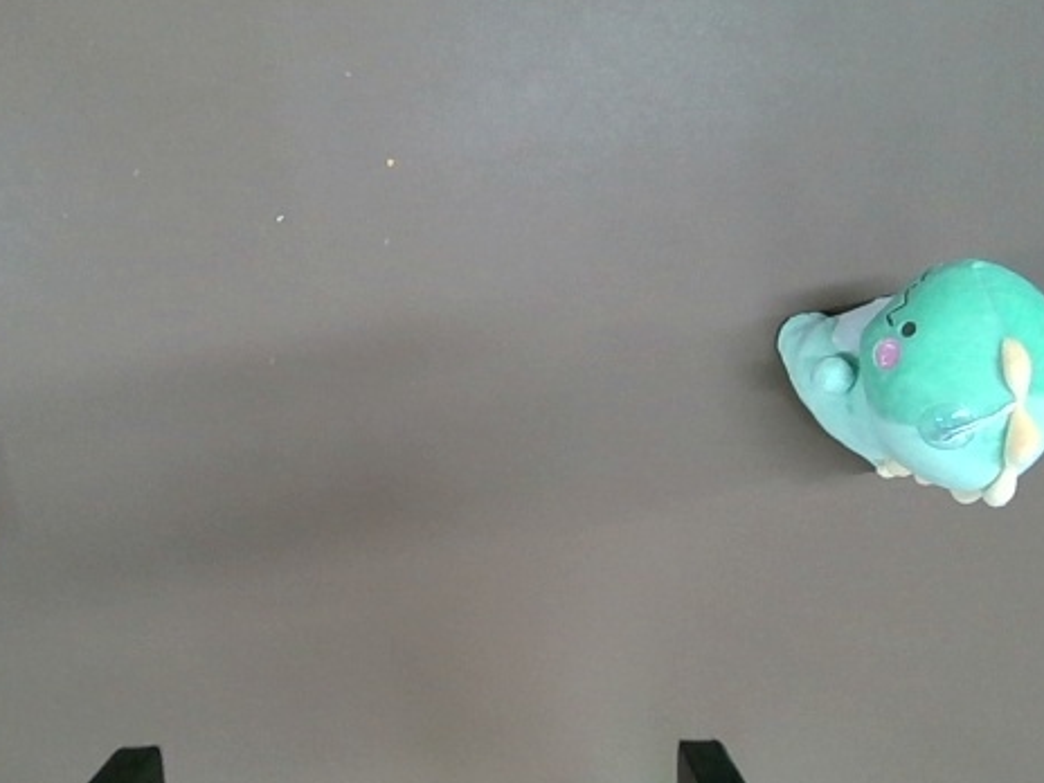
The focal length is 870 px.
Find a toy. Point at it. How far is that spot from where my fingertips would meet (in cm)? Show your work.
Where the fingertips would meet: at (423, 759), depth ≈ 16.4 cm
Toy: at (941, 381), depth ≈ 44.5 cm
Ahead = object depth - fingertip depth = 44.5 - 16.4 = 28.1 cm
Right of the fingertips ≈ 24.8 cm
Down from the fingertips ≈ -9.1 cm
Distance = √(ahead² + right² + down²) = √(28.1² + 24.8² + (-9.1)²) = 38.6 cm
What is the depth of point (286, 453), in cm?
62.9
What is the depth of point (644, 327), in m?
0.605
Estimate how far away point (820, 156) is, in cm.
57.3
